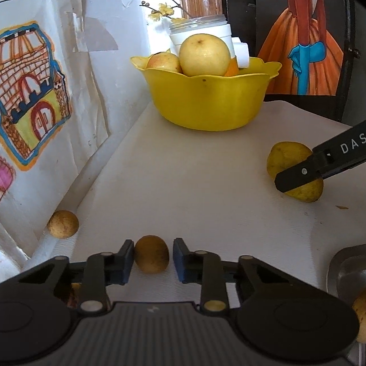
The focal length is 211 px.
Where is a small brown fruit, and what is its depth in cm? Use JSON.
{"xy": [151, 254], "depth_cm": 13.6}
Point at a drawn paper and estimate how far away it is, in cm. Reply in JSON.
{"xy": [18, 110], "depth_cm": 11.5}
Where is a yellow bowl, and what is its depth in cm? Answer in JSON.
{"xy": [204, 96], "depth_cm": 21.0}
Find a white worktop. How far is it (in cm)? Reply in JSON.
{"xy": [208, 190], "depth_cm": 20.5}
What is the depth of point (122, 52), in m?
0.241
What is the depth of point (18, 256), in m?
0.122
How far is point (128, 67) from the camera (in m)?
0.263
